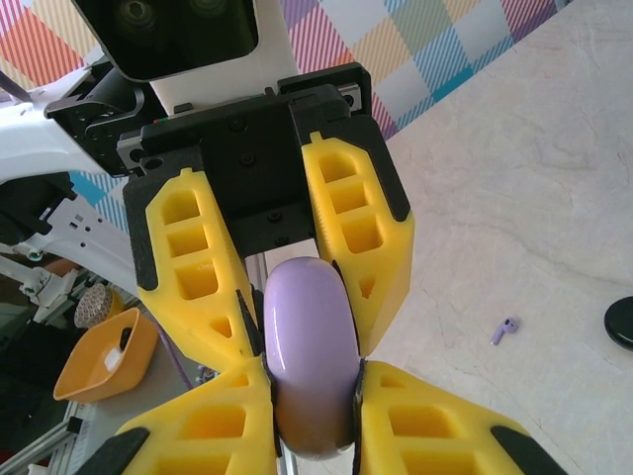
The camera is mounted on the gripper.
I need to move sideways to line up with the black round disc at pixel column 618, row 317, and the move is 26.0 centimetres right.
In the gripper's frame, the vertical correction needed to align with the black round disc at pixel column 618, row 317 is 13.3 centimetres down.
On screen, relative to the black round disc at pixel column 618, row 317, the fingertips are lower.
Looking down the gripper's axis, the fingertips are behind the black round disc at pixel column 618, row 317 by 19.9 centimetres.
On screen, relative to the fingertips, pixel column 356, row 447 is lower.
